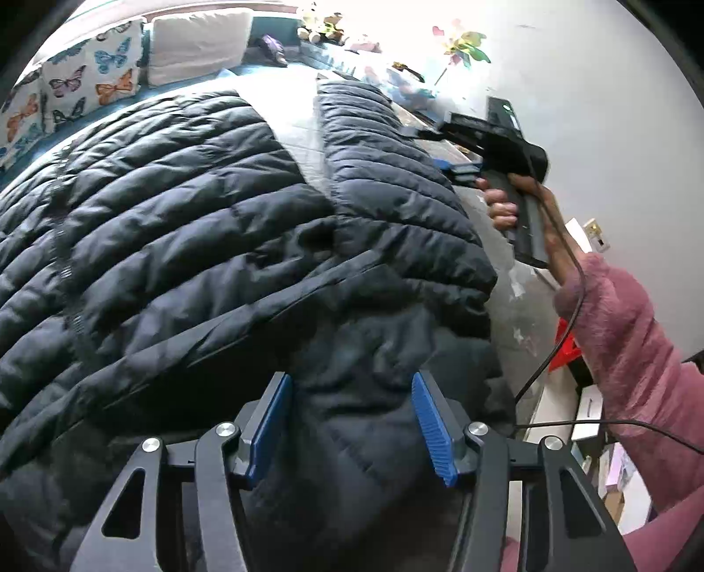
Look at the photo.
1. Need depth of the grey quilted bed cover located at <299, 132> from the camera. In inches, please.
around 12.9 inches
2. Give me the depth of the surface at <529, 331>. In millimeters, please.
around 313 millimeters
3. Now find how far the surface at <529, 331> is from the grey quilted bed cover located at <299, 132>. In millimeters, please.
around 422 millimeters
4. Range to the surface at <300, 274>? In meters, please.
around 0.190 meters
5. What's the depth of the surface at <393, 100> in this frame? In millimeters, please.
around 1104 millimeters
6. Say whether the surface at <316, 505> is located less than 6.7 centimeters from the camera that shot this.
no
